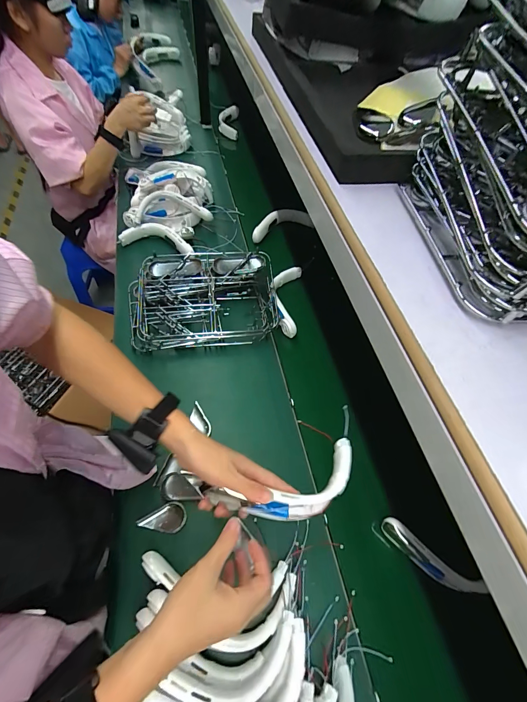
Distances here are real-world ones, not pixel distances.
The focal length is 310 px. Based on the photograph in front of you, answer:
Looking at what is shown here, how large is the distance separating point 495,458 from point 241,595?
28.5cm

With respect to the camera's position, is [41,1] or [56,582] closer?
[56,582]

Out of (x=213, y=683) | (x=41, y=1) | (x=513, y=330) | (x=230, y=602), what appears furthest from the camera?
(x=41, y=1)

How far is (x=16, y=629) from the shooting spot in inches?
9.16

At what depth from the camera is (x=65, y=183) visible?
932 mm

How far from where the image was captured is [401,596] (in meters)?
0.58

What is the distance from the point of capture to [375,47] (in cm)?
54.7

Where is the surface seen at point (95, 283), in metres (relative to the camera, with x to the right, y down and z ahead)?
(-0.930, -0.379, 1.738)

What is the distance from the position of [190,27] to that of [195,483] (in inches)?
106.45

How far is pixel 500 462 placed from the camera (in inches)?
8.41

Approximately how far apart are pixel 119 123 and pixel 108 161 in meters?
0.11

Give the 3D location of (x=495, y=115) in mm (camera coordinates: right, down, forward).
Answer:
(208, -212, 282)

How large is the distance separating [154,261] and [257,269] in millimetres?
260

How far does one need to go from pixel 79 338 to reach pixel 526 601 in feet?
2.36

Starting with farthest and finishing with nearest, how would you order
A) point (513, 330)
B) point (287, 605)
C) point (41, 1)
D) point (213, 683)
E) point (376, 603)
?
point (41, 1) > point (376, 603) > point (287, 605) > point (213, 683) > point (513, 330)

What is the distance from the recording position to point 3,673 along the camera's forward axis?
233 mm

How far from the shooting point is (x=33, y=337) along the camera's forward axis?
33.4cm

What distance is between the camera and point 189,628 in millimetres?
298

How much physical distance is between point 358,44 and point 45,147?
838mm

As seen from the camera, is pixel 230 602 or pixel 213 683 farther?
pixel 213 683

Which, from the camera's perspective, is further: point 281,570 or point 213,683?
point 281,570

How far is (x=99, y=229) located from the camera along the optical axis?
1.14m

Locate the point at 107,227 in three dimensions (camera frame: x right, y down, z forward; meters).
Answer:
(-0.570, -0.451, 1.145)
